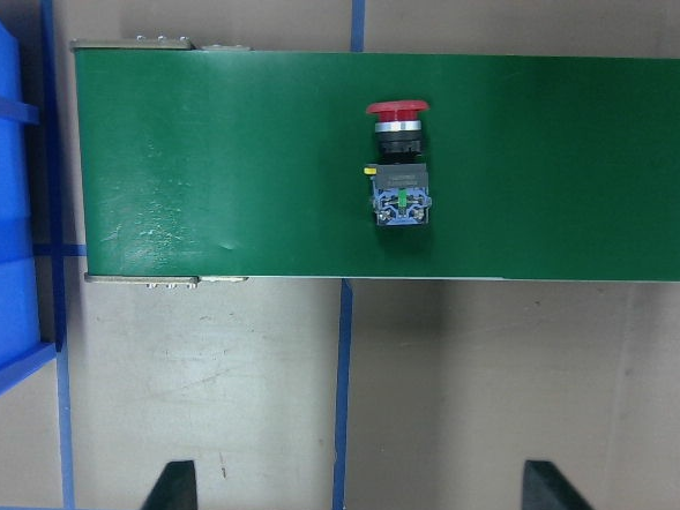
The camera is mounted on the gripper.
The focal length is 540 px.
> Is the red-capped button on the gripper's right or left side?
(A) left
(B) right
B
> Would the hand remain short of the red-capped button following a 15 centimetres forward move along its axis?
(A) No
(B) Yes
B
